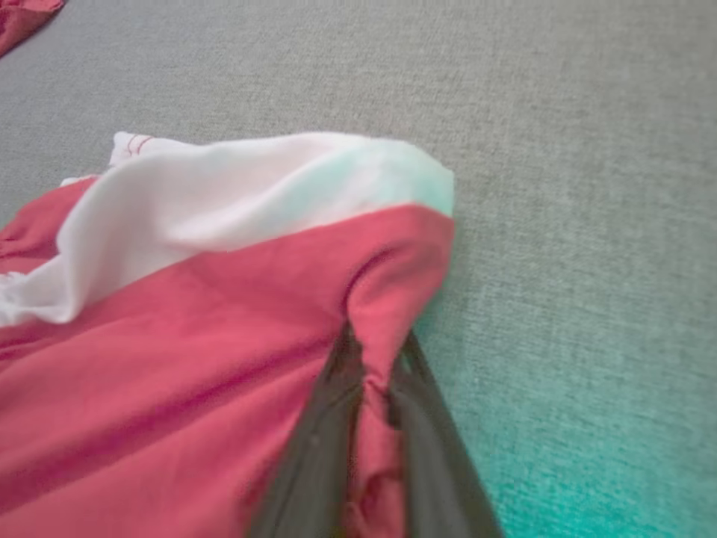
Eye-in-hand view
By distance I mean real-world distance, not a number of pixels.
point-to-point distance the spot at pixel x=299, y=335–the spot at pixel x=496, y=430 ... 6 centimetres
the spot at pixel x=593, y=515 distance from viewpoint ... 7 centimetres
the spot at pixel x=179, y=87 z-depth ... 18 centimetres
the spot at pixel x=340, y=344 range from camera ... 9 centimetres
deeper of the spot at pixel x=299, y=335 and the spot at pixel x=411, y=63 ... the spot at pixel x=411, y=63
depth at the spot at pixel x=496, y=430 ... 9 centimetres
the spot at pixel x=538, y=279 z distance from camera ... 10 centimetres
